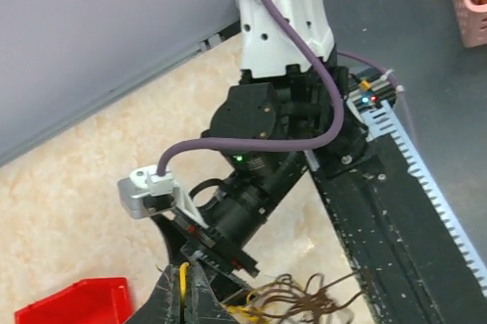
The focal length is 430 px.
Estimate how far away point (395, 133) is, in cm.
57.0
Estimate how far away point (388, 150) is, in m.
0.567
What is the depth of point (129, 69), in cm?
85.7
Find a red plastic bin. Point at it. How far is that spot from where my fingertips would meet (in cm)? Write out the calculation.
Where the fingertips would meet: pixel (184, 279), depth ≈ 14.9 cm
Red plastic bin: pixel (72, 319), depth ≈ 70.3 cm
Forward = object depth - fingertip depth = 70.3 - 14.9 = 55.4 cm
Right of the fingertips ≈ -18.7 cm
Down from the fingertips ≈ 13.9 cm
Total distance = √(forward² + right² + down²) = √(55.4² + (-18.7)² + 13.9²) = 60.1 cm
